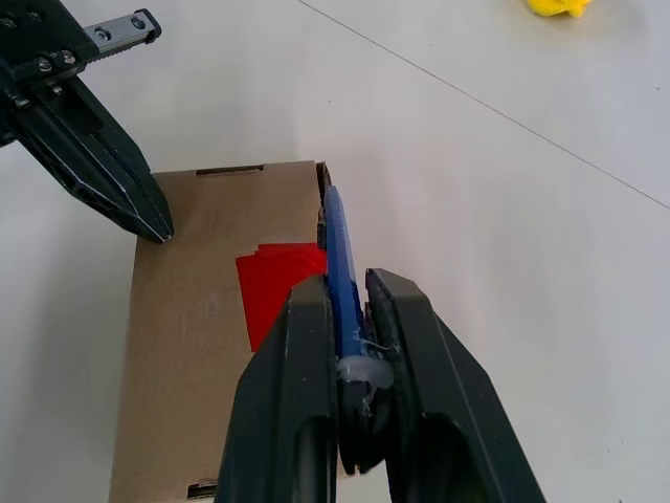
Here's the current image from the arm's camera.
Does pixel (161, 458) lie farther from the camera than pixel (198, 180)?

No.

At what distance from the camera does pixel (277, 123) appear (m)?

0.301 m.

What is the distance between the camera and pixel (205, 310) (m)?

0.157 m.

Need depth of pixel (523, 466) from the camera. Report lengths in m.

0.054 m.

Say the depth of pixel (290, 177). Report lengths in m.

0.189 m.

